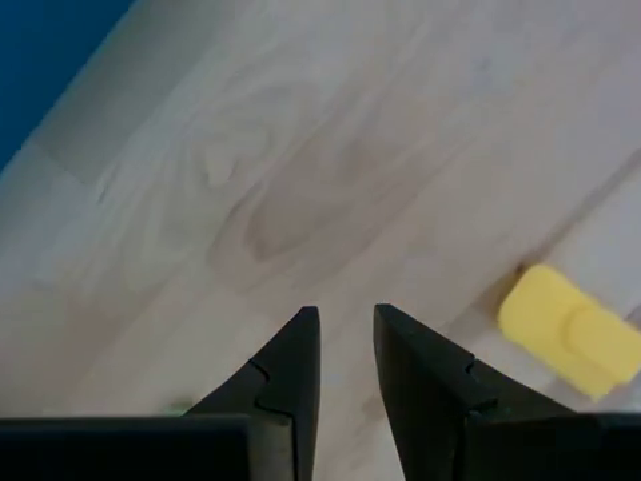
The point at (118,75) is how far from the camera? Along the camera's viewing axis, the point at (118,75) is 15.8 centimetres out.
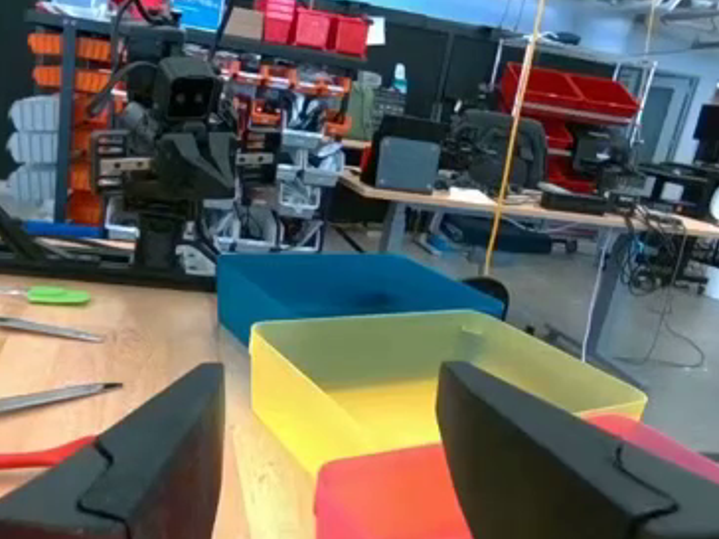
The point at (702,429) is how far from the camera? Along the camera's viewing axis, the point at (702,429) is 282.7 centimetres out.
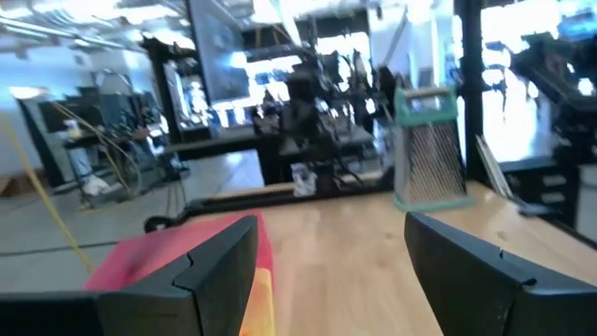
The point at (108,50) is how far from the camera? Along the camera's viewing axis, the point at (108,50) is 472.1 centimetres out.
